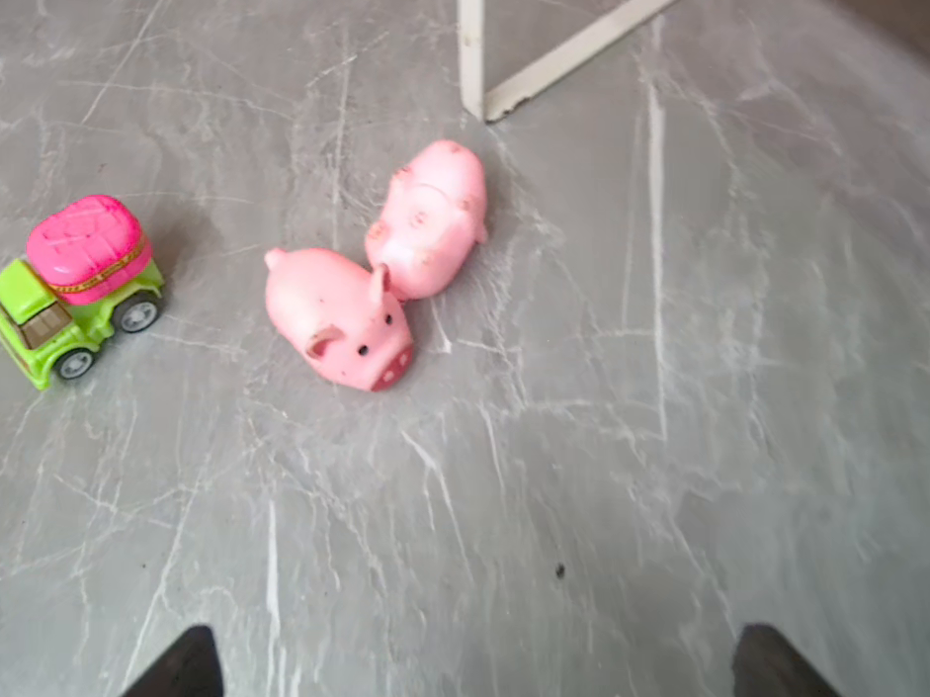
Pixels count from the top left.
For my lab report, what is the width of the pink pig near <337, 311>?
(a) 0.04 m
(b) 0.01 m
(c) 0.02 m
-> a
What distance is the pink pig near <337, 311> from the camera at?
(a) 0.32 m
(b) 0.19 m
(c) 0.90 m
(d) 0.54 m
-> b
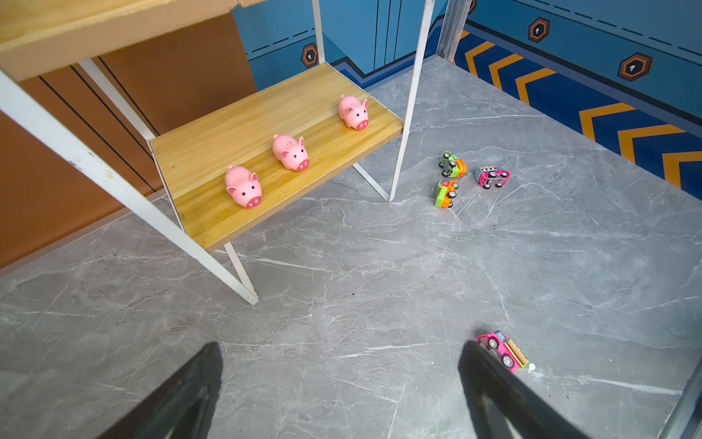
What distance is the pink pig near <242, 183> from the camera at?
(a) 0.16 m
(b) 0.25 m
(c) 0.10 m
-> b
